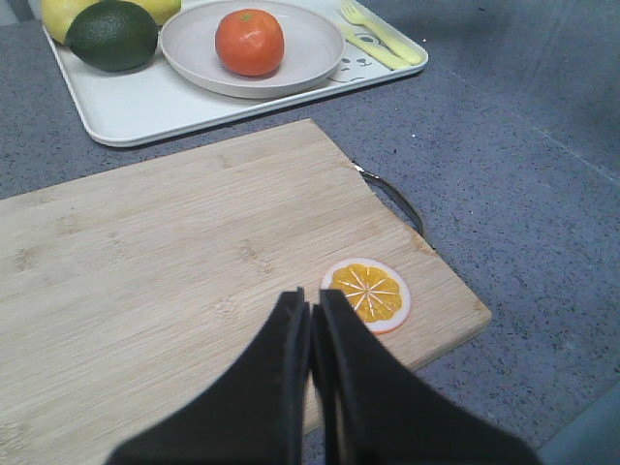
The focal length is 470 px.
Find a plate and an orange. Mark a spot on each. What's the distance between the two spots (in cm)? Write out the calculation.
Plate: pixel (313, 39), depth ≈ 57.4 cm
Orange: pixel (375, 290), depth ≈ 30.9 cm
Gap across the image ≈ 26.1 cm
Depth gap = 57.4 - 30.9 = 26.5 cm
Distance = sqrt(gap across the image^2 + depth gap^2) = sqrt(26.1^2 + 26.5^2) = 37.2 cm
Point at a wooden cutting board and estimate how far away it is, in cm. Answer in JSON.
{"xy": [145, 270], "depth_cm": 31.2}
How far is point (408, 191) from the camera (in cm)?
40.9
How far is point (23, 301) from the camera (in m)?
0.290
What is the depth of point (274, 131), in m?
0.428
